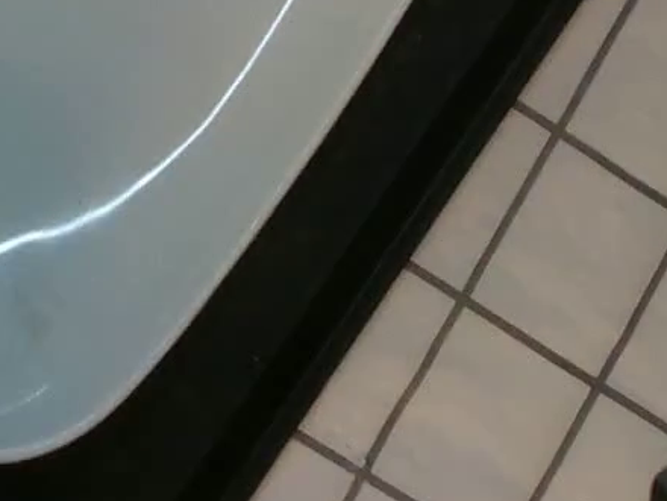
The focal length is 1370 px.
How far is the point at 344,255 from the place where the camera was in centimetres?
31.2

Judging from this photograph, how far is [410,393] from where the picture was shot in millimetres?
318

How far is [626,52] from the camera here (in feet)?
1.096

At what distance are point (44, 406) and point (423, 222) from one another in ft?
0.312

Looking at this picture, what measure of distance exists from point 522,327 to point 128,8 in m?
0.118

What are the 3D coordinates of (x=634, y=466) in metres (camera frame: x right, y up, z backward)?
(0.071, -0.051, -0.332)

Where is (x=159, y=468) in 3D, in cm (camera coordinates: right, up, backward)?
(-3.8, -4.8, -30.2)

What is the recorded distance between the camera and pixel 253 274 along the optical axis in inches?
12.10

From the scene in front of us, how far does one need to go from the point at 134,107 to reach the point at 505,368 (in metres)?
0.106

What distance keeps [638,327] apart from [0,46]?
16.3cm

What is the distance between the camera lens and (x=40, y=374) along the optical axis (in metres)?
0.285

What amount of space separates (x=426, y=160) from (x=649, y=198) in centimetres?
5.8

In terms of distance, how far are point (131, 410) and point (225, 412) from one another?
21mm

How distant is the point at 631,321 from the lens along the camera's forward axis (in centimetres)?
33.2

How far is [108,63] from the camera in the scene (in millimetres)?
296

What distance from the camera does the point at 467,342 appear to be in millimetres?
322

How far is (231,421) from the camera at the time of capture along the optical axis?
30.6 centimetres

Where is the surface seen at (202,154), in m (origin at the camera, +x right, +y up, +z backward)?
(-0.029, 0.021, -0.299)
